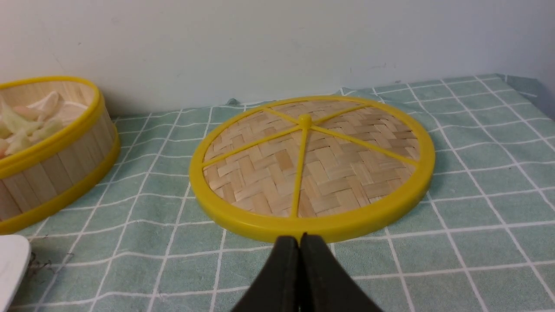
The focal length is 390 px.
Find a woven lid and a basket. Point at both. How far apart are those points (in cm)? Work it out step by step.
Woven lid: at (309, 158), depth: about 36.6 cm
Basket: at (54, 170), depth: about 37.7 cm
Offset in the image plane: about 24.3 cm
Depth offset = 37.7 - 36.6 = 1.1 cm
Straight-line distance = sqrt(offset in the image plane^2 + depth offset^2) = sqrt(24.3^2 + 1.1^2) = 24.3 cm
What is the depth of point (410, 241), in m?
0.302
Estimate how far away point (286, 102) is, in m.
0.483
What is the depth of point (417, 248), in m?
0.109
